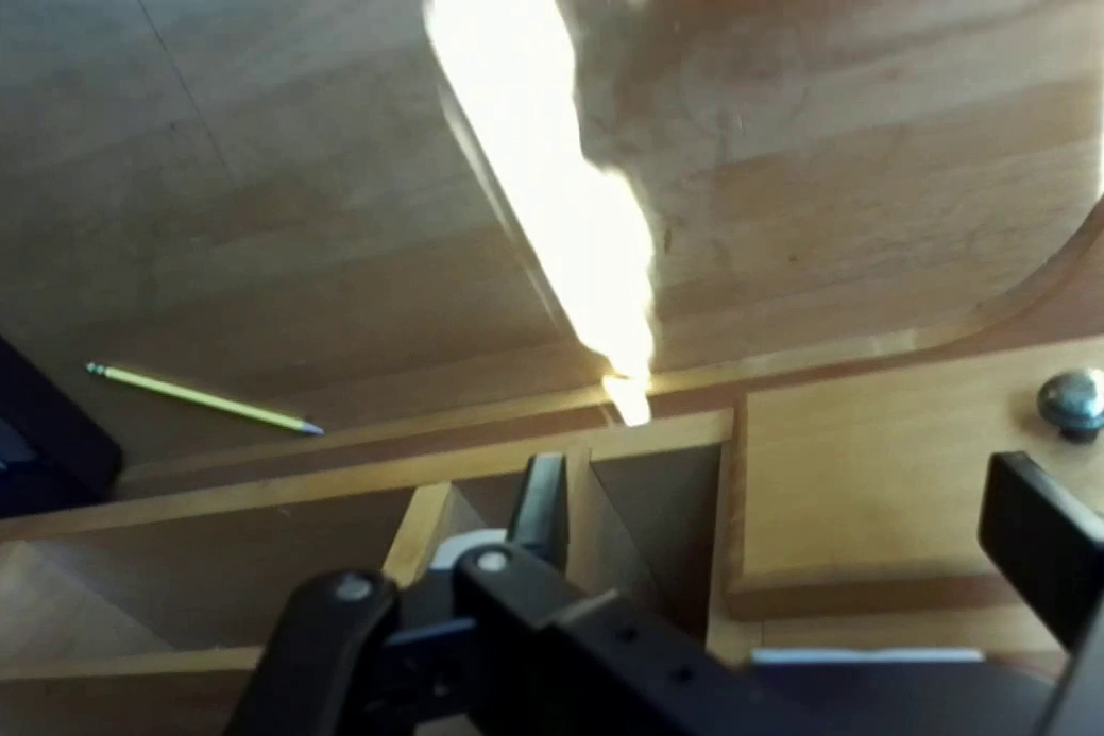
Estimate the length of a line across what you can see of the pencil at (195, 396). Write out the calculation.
Physical size ≈ 17.4 cm
Edges: (86, 366), (323, 432)
Size in pixels = √((323 − 86)² + (432 − 366)²) = 246 px
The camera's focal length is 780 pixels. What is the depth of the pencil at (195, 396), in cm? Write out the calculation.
Depth = focal length × physical size ÷ size in pixels = 780 × 17.4 ÷ 246 = 55.2 cm
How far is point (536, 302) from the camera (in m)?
0.47
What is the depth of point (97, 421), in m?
0.61
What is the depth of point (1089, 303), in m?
0.39
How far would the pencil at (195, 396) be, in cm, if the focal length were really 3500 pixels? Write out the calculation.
Depth = focal length × physical size ÷ size in pixels = 3500 × 17.4 ÷ 246 = 247.6 cm
